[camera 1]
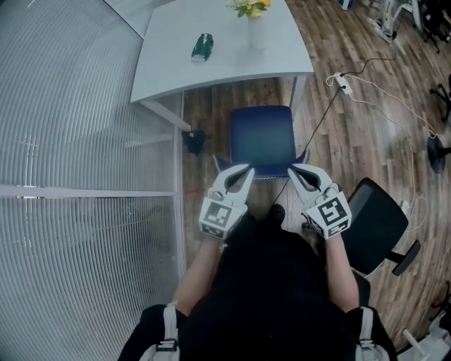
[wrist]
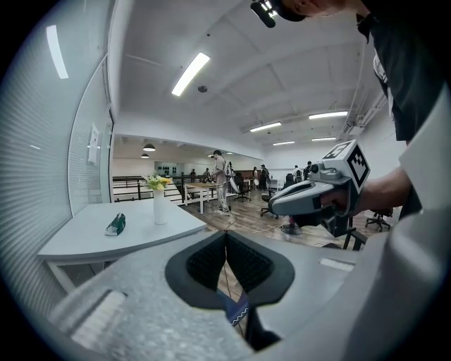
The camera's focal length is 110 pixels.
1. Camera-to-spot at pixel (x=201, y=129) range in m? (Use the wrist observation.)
3.79 metres
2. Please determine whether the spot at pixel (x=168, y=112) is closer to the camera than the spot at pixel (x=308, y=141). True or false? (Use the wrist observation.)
True
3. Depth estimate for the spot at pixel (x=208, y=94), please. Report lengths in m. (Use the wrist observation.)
2.84 metres
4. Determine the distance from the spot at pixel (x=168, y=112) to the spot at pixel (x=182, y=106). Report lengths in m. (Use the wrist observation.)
0.60 metres
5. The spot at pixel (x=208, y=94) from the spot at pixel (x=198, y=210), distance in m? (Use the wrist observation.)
3.61 metres
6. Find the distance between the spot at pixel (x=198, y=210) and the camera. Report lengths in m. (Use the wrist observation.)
2.98 metres
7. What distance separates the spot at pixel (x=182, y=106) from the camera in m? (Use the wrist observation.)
3.21 metres
